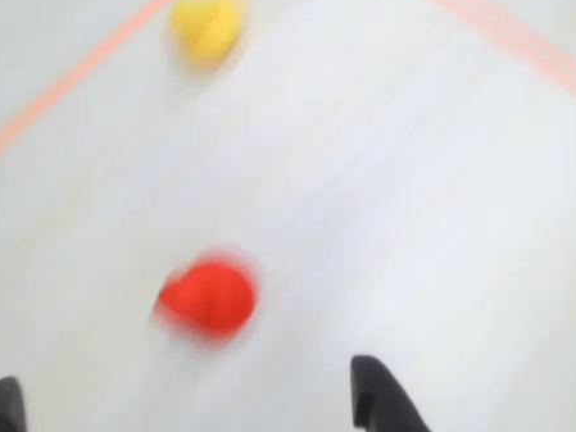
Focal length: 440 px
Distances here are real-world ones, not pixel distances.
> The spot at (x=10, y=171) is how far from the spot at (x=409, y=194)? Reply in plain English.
I get 29.0 cm.
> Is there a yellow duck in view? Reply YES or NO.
YES.
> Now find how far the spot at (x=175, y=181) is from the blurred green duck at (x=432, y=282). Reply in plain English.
This photo doesn't show any blurred green duck.
